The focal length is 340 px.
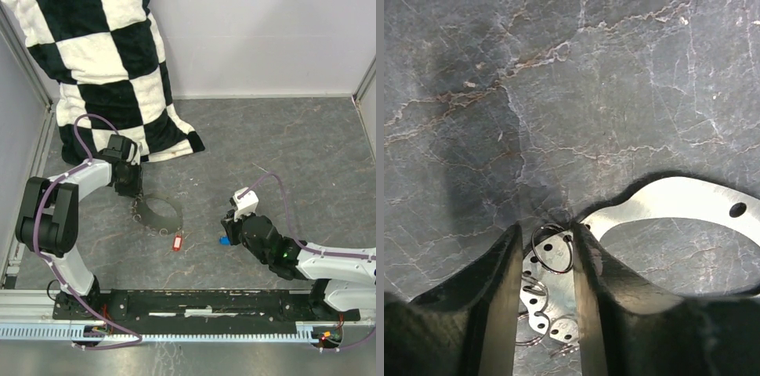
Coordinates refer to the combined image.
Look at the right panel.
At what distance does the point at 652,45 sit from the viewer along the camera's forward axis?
125 mm

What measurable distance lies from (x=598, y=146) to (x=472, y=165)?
0.168 feet

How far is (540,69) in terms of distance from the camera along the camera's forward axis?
0.12 m

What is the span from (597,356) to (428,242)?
9.6cm

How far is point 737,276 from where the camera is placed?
197 millimetres

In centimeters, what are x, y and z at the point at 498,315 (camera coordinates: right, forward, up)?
(-1.8, 8.3, -3.2)

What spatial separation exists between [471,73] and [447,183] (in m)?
0.04

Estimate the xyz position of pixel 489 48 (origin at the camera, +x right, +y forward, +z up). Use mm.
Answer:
(-28, 113, 47)

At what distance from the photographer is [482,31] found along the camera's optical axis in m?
0.11

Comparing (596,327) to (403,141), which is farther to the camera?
(403,141)

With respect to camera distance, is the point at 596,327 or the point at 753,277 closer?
the point at 596,327

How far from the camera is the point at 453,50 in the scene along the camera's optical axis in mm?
110

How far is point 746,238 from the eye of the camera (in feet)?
0.61

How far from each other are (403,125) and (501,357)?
3.34 inches

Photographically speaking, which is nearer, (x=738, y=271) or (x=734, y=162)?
(x=734, y=162)

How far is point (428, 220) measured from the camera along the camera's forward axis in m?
0.14

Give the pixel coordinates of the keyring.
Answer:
(534, 259)

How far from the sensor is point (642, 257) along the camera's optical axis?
17.4 cm
